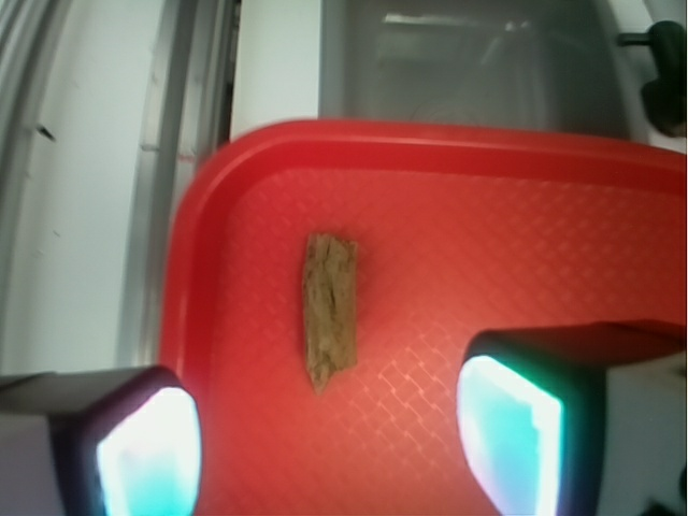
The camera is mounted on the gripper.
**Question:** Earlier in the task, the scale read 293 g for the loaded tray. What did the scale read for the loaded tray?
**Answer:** 293 g

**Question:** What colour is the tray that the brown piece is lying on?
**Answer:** Red

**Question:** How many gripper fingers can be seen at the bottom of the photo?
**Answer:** There are two gripper fingers.

**Question:** Estimate how far the wood chip located at (328, 312) lies from the tray located at (516, 247) in the physical scene. (in metres) Digits only.
**Answer:** 0.088

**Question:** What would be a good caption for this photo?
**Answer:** A rough brown piece that looks like wood lies on a textured tray in front of a gripper.

